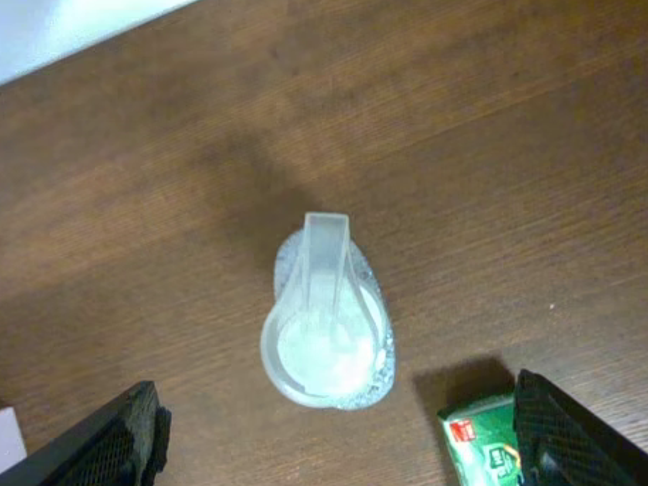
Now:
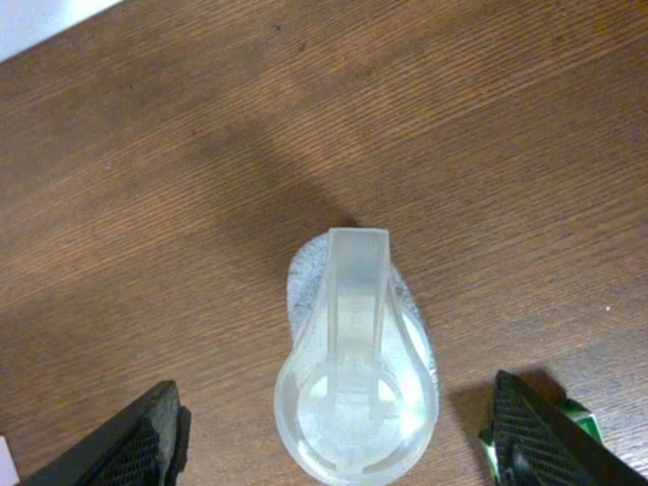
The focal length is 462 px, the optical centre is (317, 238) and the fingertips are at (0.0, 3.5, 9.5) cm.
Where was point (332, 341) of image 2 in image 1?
[305, 299]
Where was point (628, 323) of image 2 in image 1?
[569, 320]
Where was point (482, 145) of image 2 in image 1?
[449, 162]
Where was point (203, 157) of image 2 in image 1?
[206, 164]
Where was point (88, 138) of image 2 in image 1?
[103, 141]
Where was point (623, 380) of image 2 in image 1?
[563, 368]
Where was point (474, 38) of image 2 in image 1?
[444, 71]
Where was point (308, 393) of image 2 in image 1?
[286, 333]
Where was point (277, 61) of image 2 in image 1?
[274, 83]
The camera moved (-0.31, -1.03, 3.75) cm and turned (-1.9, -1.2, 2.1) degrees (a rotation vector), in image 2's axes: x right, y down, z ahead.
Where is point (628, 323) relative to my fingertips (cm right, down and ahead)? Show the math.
Match in image 1: (569, 320)
Lens distortion: small
Corrected for the turn = (569, 320) rotated by (1.9, 1.2, -2.1) degrees = (583, 296)
Parallax in x = 583 - 628 = -45 px
Pixels from centre = 583 - 317 = 266 px
Depth = (focal length * move right - pixels from centre * move ahead) / parallax = (462 * (-0.31) - 266 * 3.75) / (-45) = (-143.22 - 997.5) / (-45) = -1140.72 / (-45) = 25.3 cm
Right of the camera ~ 17.3 cm
Down from the camera ~ 4.8 cm
From the fingertips = (right, down, depth) - fingertips = (17.3, 4.8, 25.3) - (0.0, 3.5, 9.5) = (17.3, 1.3, 15.8) cm
Would closing now pinch that exact spot? no
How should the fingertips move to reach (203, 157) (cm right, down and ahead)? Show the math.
Match in image 1: (206, 164)
Lens distortion: small, but the point shifts too little to triangulate reliably
Depth ~ 27.4 cm
Right of the camera = (x - centre x) * depth / focal length = (203 - 317) * 27.4 / 462 = -6.8 cm
Down from the camera = (y - centre y) * depth / focal length = (157 - 238) * 27.4 / 462 = -4.8 cm
From the fingertips = (right, down, depth) - fingertips = (-6.8, -4.8, 27.4) - (0.0, 3.5, 9.5) = (-6.8, -8.3, 17.9) cm
Would closing now pinch that exact spot? no
